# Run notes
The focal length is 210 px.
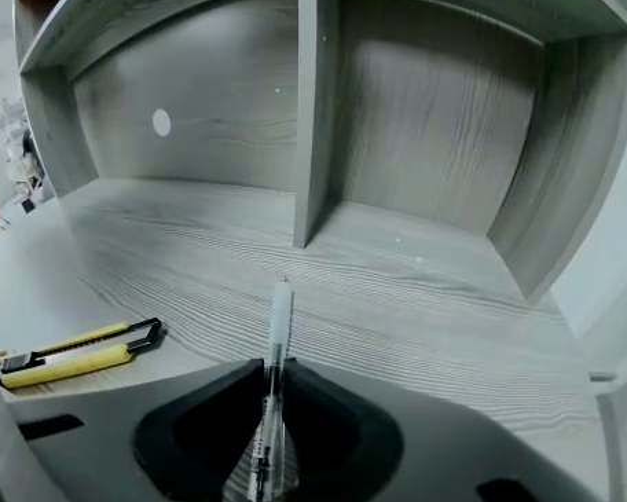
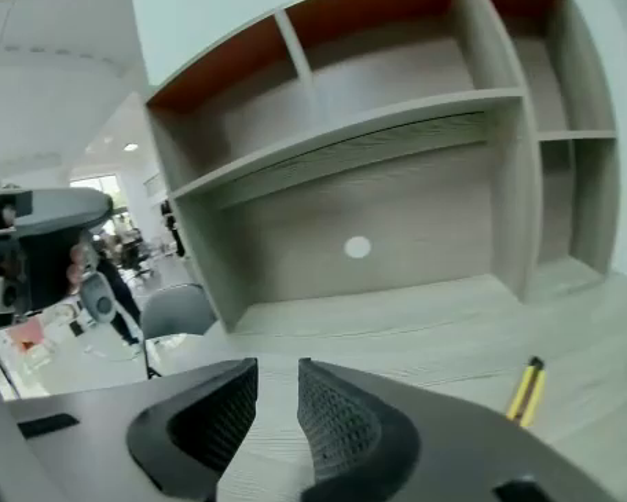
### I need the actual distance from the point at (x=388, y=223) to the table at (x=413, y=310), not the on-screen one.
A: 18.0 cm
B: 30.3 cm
A

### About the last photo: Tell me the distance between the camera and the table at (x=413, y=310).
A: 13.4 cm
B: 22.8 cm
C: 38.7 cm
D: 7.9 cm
C

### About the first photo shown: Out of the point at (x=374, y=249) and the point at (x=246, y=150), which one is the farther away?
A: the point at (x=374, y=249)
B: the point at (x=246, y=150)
B

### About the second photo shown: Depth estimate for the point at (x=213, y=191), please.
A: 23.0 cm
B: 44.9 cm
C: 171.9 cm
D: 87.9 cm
B

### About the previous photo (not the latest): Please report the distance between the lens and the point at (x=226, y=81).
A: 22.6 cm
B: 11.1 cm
A

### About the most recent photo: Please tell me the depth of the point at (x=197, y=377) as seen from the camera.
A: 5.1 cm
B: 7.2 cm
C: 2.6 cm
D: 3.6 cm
B

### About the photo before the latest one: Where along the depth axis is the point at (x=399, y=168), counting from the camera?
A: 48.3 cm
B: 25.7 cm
B

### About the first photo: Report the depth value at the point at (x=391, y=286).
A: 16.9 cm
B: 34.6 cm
A

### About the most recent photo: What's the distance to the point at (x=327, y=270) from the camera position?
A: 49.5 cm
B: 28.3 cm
A

